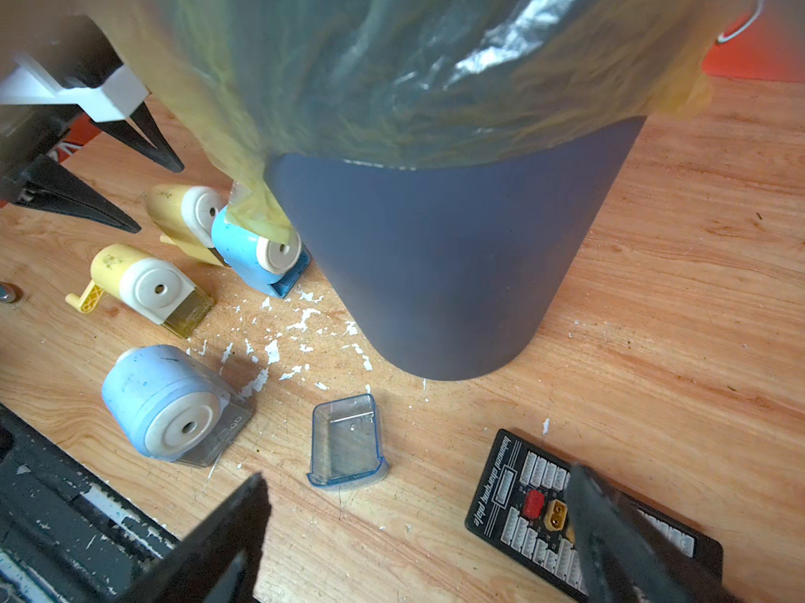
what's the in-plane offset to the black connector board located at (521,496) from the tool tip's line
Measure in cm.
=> right: 6.9, down: 13.2
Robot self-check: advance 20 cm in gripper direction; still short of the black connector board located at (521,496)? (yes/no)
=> No
